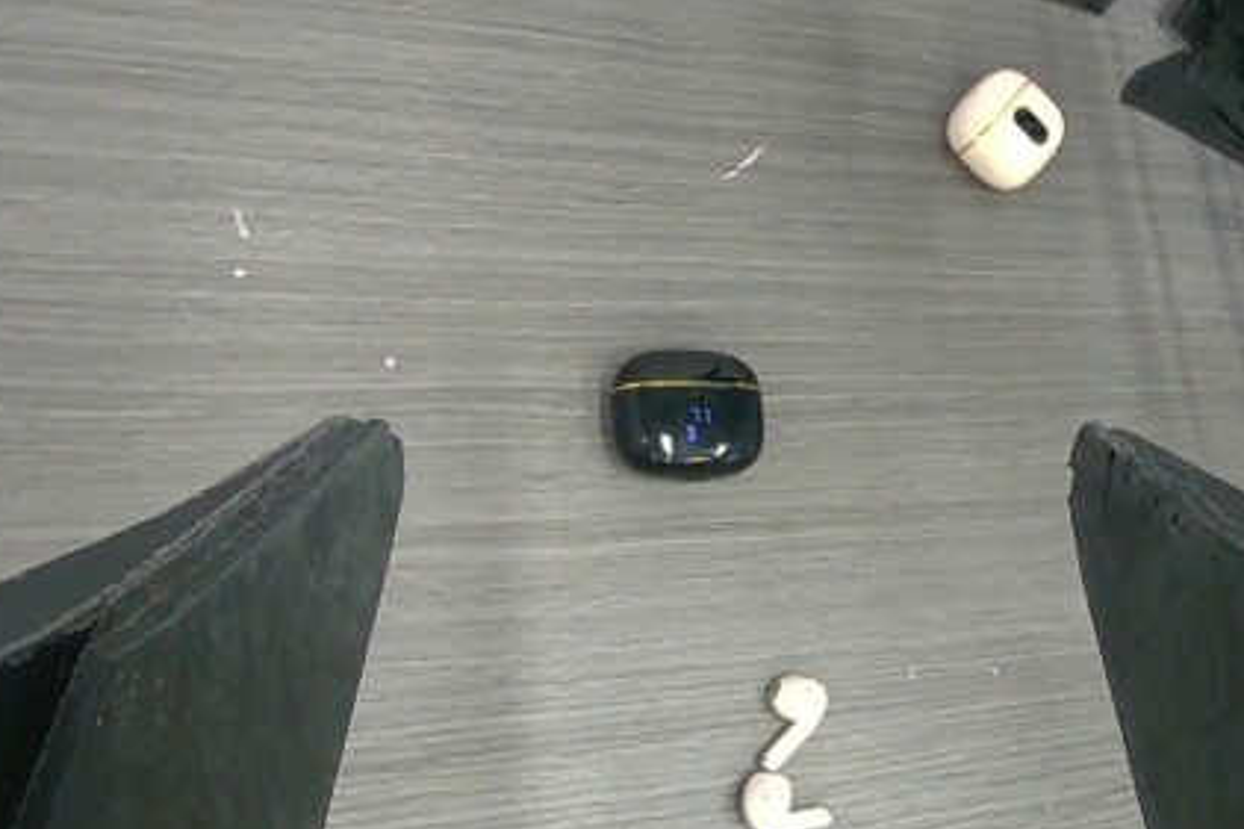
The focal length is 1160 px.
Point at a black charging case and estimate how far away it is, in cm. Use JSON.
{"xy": [688, 405], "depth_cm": 38.8}
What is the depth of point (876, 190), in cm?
47.9
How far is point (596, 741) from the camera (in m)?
0.360
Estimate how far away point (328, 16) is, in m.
0.415
